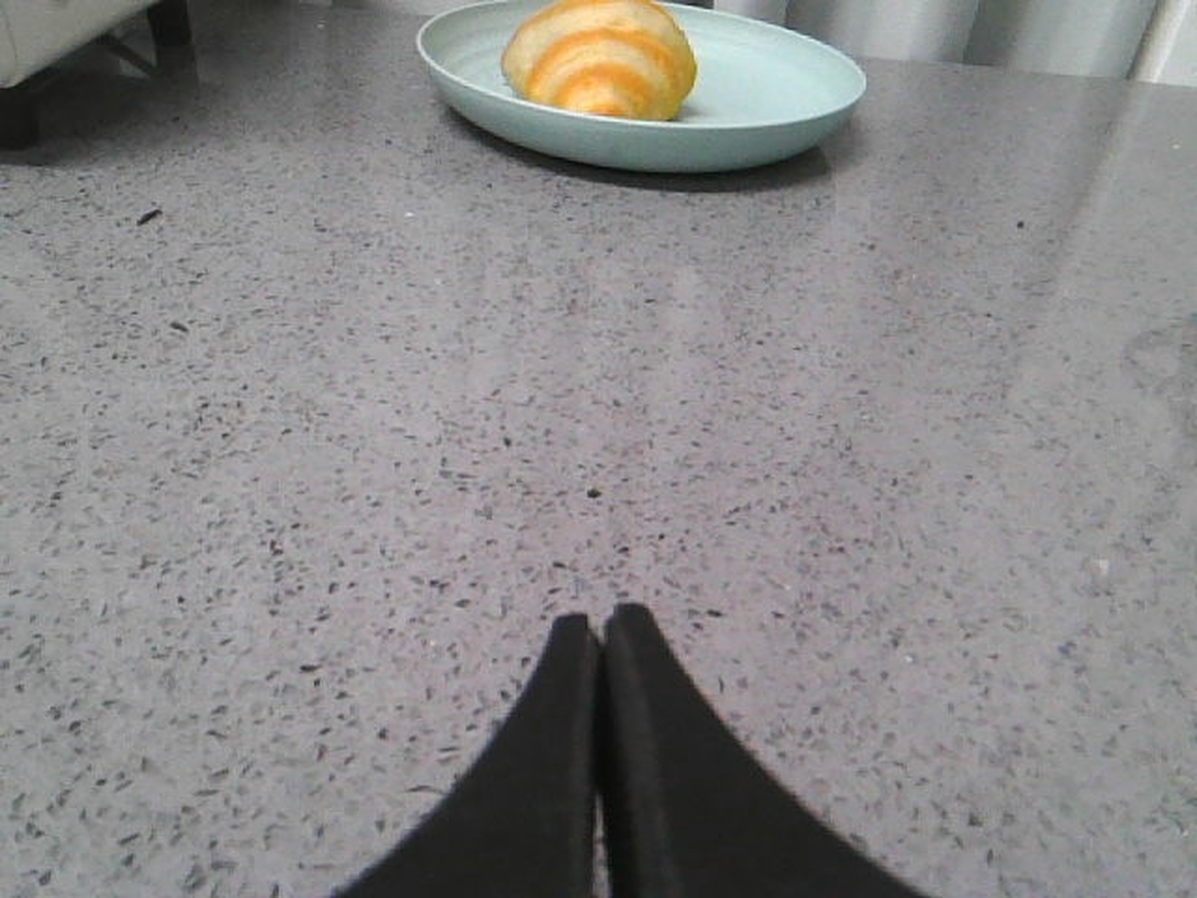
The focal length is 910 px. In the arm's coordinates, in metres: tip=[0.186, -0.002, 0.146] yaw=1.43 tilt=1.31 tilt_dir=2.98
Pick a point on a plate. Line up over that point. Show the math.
Plate: at (786, 94)
Going straight down, the gripper lands at: (592, 876)
Offset right in the image ≈ 0.096 m
Offset up in the image ≈ 0.383 m
Image right, in the arm's axes = (cos(yaw), sin(yaw)) = (cos(1.43), sin(1.43)) = (0.140, 0.990)
Image up, in the arm's axes = (-sin(yaw), cos(yaw)) = (-0.990, 0.140)
Move = offset right · image right + offset up · image up = 0.096 · (0.140, 0.990) + 0.383 · (-0.990, 0.140) = (-0.366, 0.149) m
New position = tip + move = (0.186, -0.002) + (-0.366, 0.149) = (-0.180, 0.147) m
Distance to move = √((-0.366)² + 0.149²) = 0.395 m
Already lined up (within 0.02 m)? 0.395 ≥ 0.02, so no
